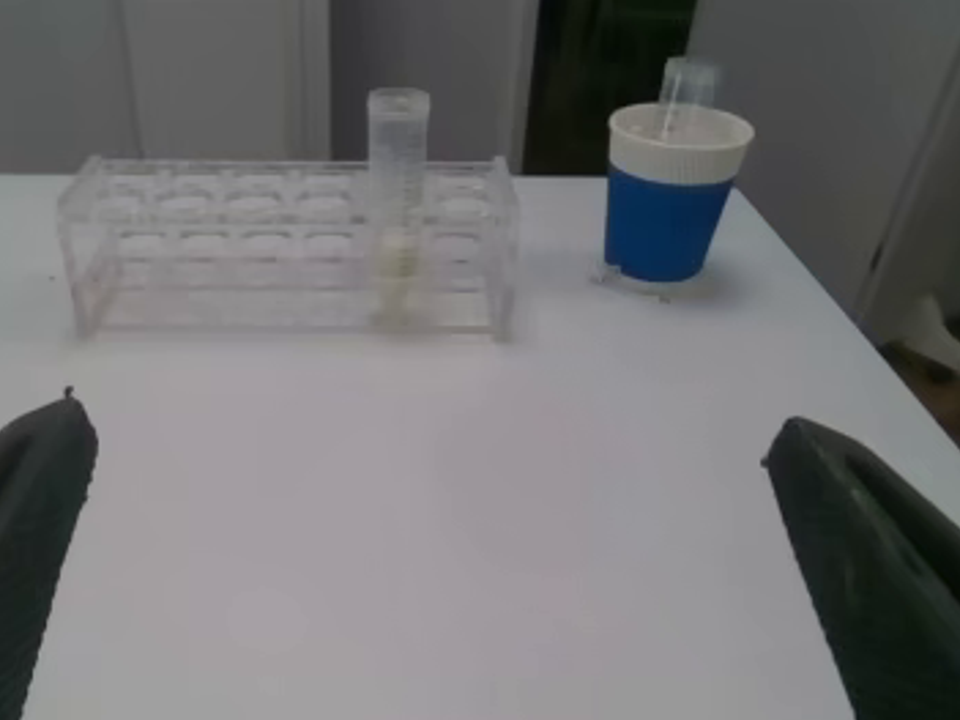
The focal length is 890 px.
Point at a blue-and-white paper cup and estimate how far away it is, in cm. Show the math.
Pixel: (671, 176)
Edge pixels: (607, 192), (725, 198)
Size in pixels = √((725 - 607)² + (198 - 192)²) = 118 px
Actual size ≈ 6.4 cm
Depth = focal length · actual size / size in pixels = 890 · 6.4 / 118 = 48.3 cm
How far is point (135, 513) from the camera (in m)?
0.37
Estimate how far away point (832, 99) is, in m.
1.43
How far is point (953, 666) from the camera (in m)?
0.08
